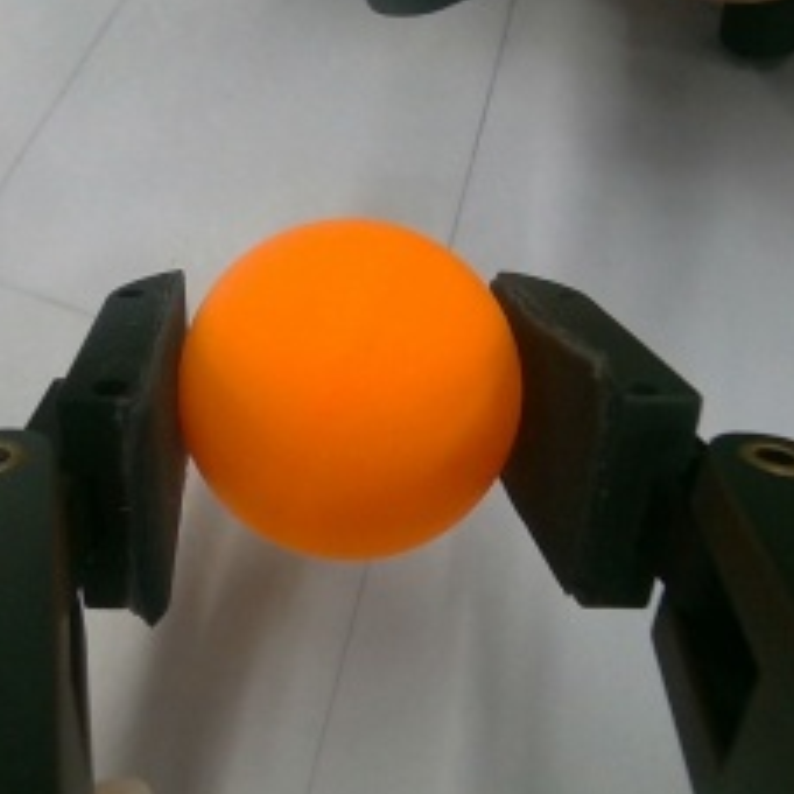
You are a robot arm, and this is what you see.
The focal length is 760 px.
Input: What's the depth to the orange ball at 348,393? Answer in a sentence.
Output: From where the picture was taken, the orange ball at 348,393 is about 7.0 centimetres away.
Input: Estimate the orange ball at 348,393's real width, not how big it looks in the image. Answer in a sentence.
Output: Measured across, the orange ball at 348,393 comes to 3.6 centimetres.
